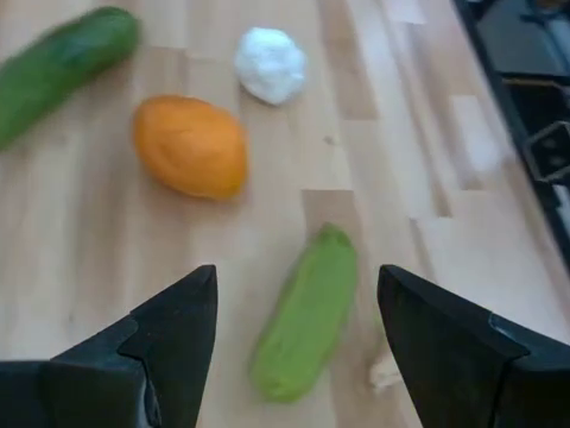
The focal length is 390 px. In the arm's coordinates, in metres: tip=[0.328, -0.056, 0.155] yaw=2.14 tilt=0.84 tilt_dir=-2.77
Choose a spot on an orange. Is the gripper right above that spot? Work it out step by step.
Orange: at (189, 134)
Going straight down, the gripper lands at: (226, 357)
Gap right in the image ≈ -0.037 m
Gap up in the image ≈ 0.124 m
Image right, in the arm's axes = (cos(yaw), sin(yaw)) = (cos(2.14), sin(2.14)) = (-0.539, 0.842)
Image up, in the arm's axes = (-sin(yaw), cos(yaw)) = (-0.842, -0.539)
Move = gap right * image right + gap up * image up = -0.037 * (-0.539, 0.842) + 0.124 * (-0.842, -0.539) = (-0.084, -0.098) m
Target = tip + move = (0.328, -0.056) + (-0.084, -0.098) = (0.244, -0.154) m
Length of the move = sqrt((-0.084)^2 + (-0.098)^2) = 0.129 m
Lined up (within 0.02 m)? 0.129 >= 0.02, so no
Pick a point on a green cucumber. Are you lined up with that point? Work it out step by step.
Green cucumber: at (90, 43)
Going straight down, the gripper lands at: (226, 357)
Gap right in the image ≈ -0.119 m
Gap up in the image ≈ 0.216 m
Image right, in the arm's axes = (cos(yaw), sin(yaw)) = (cos(2.14), sin(2.14)) = (-0.539, 0.842)
Image up, in the arm's axes = (-sin(yaw), cos(yaw)) = (-0.842, -0.539)
Move = gap right * image right + gap up * image up = -0.119 * (-0.539, 0.842) + 0.216 * (-0.842, -0.539) = (-0.118, -0.217) m
Target = tip + move = (0.328, -0.056) + (-0.118, -0.217) = (0.210, -0.273) m
Length of the move = sqrt((-0.118)^2 + (-0.217)^2) = 0.247 m
Lined up (within 0.02 m)? 0.247 >= 0.02, so no
